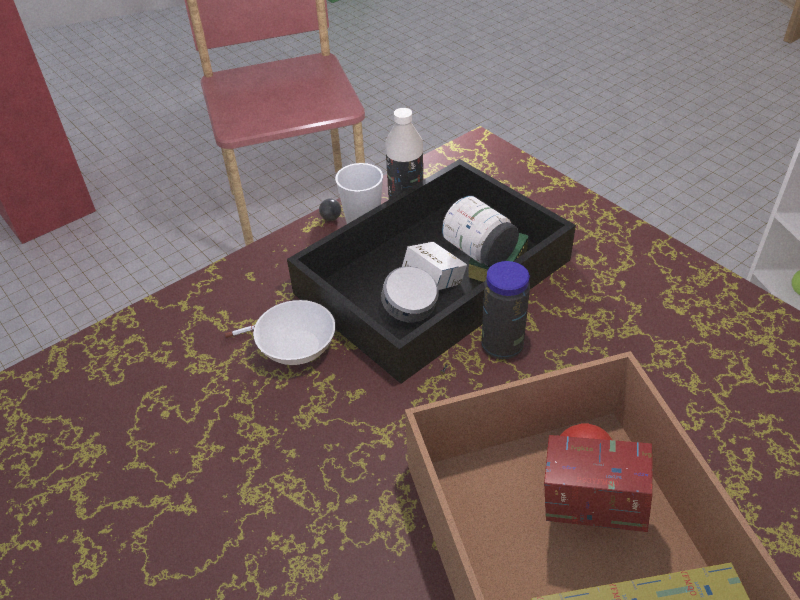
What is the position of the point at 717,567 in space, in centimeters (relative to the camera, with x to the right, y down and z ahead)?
(30.5, 25.7, 75.3)

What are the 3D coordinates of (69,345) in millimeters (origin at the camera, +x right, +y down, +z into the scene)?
(-508, 70, 1205)

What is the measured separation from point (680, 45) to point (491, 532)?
3067mm

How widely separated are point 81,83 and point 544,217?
2.783 m

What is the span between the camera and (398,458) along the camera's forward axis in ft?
3.404

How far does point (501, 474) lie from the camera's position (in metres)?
1.011

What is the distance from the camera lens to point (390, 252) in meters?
1.327

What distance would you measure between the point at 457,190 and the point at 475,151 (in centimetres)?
15.9

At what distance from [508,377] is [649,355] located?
0.697ft

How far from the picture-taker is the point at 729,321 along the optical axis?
1190mm

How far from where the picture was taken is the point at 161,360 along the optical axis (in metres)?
1.176

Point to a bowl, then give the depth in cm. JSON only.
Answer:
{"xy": [294, 332], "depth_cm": 120.1}

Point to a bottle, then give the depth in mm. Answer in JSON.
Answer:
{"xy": [403, 154], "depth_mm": 1317}

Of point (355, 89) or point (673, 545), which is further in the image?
point (355, 89)

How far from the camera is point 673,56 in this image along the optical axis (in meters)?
3.375

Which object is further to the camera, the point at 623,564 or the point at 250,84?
the point at 250,84

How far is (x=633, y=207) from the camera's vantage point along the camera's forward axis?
2652mm

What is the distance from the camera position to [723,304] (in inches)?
47.88

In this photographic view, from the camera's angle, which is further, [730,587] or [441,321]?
[441,321]
